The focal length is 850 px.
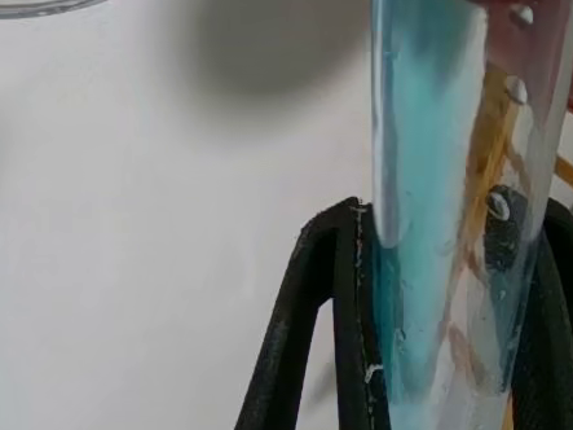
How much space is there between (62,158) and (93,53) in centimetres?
2.7

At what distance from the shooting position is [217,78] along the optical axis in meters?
0.217

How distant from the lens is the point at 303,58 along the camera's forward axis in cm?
23.6

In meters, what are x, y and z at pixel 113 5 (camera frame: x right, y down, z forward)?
(-0.035, -0.043, 0.179)

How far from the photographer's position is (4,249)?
202mm

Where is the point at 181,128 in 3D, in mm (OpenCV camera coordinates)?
(-26, -22, 220)

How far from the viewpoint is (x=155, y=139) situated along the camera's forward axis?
0.707ft

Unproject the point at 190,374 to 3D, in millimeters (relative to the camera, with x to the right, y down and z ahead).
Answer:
(-34, 58, 309)

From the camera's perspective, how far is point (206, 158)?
0.234 metres

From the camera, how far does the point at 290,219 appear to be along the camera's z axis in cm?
28.7

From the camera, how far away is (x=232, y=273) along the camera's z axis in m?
0.283

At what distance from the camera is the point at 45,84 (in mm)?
180

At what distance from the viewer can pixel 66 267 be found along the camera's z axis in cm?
22.2
